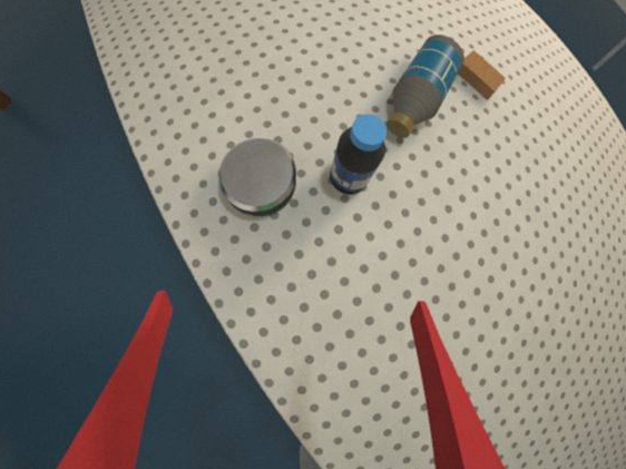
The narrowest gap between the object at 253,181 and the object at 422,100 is 4.7 inches.
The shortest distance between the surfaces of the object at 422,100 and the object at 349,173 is 1.9 inches.
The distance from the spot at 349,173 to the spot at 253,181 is 4.0 inches.
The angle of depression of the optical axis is 80 degrees.
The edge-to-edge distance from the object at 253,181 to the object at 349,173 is 1.5 inches.
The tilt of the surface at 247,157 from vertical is 90 degrees.
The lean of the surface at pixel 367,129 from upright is 90 degrees.
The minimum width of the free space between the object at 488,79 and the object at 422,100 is 0.4 inches.
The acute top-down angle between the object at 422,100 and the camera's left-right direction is 57 degrees.
